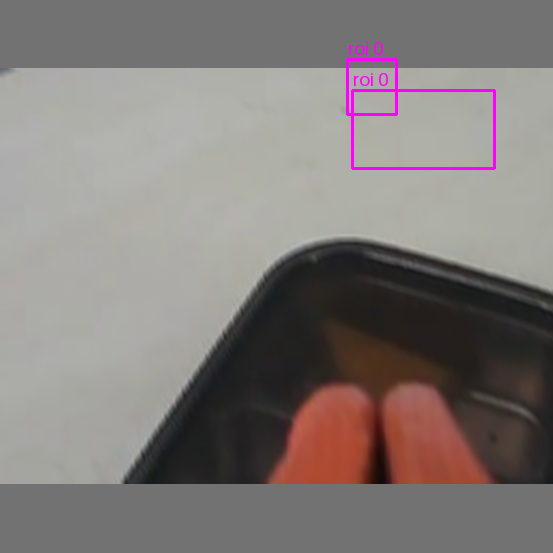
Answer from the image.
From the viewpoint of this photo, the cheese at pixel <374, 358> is 0.481 metres away.
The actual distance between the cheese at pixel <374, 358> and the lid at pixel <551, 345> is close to 0.080 metres.
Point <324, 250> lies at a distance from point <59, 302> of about 0.152 metres.
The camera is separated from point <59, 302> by 0.551 metres.
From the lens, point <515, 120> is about 0.659 metres away.
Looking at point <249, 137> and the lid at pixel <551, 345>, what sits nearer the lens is the lid at pixel <551, 345>.
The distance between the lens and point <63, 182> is 0.621 metres.
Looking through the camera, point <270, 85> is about 0.692 metres away.
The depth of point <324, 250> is 0.480 metres.
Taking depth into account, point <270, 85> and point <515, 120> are 0.162 metres apart.
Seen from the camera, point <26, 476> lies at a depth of 0.476 metres.
